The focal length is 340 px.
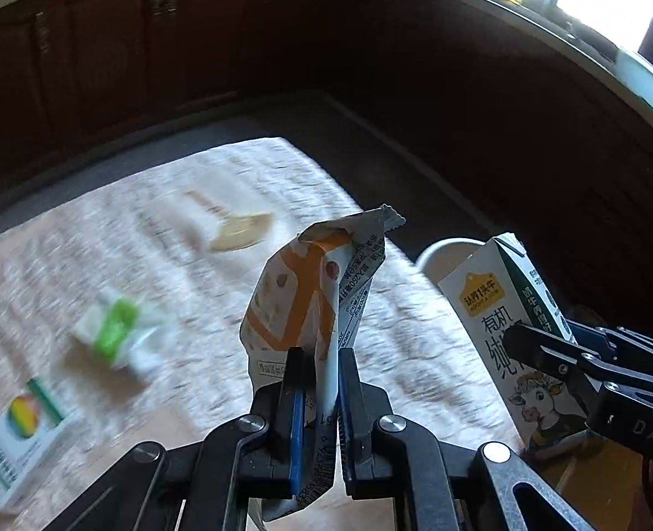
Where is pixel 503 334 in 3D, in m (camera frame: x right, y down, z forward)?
(0.090, 0.034, 0.152)

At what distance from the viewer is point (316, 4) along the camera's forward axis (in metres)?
1.168

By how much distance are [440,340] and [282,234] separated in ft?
0.576

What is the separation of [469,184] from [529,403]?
122.5cm

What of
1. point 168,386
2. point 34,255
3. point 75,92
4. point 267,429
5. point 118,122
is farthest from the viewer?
point 118,122

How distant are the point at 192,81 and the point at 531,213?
136.5 centimetres

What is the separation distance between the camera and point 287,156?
40.3 centimetres

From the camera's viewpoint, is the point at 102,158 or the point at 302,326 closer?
the point at 302,326

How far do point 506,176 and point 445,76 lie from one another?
0.427 m

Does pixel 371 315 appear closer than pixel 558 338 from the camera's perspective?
No

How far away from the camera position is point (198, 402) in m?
0.218

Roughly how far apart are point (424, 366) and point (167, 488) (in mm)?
221

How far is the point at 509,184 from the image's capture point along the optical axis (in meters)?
1.075

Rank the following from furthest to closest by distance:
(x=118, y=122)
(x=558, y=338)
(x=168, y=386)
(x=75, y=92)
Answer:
(x=118, y=122), (x=75, y=92), (x=168, y=386), (x=558, y=338)

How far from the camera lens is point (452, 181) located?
127.4 centimetres

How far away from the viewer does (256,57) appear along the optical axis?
4.021 feet

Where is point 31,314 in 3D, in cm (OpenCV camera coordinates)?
(-26.9, 4.1, 22.0)

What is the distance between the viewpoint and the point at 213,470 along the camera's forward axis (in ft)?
0.193

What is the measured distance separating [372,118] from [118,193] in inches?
52.89

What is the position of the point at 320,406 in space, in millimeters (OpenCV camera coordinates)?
(-2, 43, 97)

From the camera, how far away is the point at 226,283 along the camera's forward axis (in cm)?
28.3

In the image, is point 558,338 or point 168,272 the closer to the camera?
point 558,338

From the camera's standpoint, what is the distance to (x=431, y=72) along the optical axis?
1096mm
